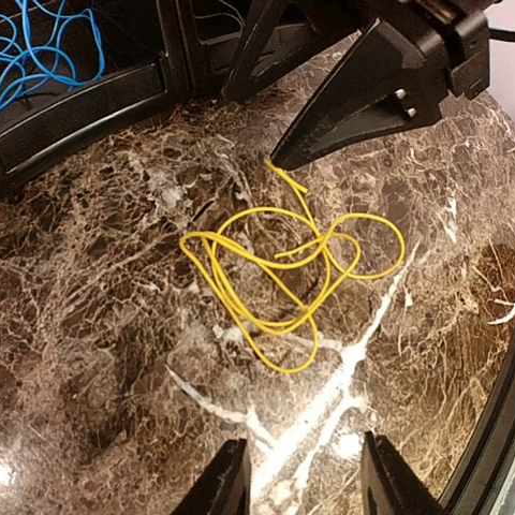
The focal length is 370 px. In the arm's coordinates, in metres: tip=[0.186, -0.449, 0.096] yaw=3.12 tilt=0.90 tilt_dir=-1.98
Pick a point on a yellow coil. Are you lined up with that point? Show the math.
Yellow coil: at (219, 283)
Spot straight below the gripper: (233, 433)
Error right in the picture ≈ -0.010 m
Error up in the picture ≈ 0.074 m
Picture right, in the arm's axes = (cos(yaw), sin(yaw)) = (cos(3.12), sin(3.12)) = (-1.000, 0.022)
Picture up, in the arm's axes = (-sin(yaw), cos(yaw)) = (-0.022, -1.000)
Move = error right × picture right + error up × picture up = -0.010 × (-1.000, 0.022) + 0.074 × (-0.022, -1.000) = (0.008, -0.074) m
Target = tip + move = (0.186, -0.449) + (0.008, -0.074) = (0.194, -0.523) m
Length of the move = √(0.008² + (-0.074)²) = 0.074 m
Lined up (within 0.02 m)? 0.074 ≥ 0.02, so no
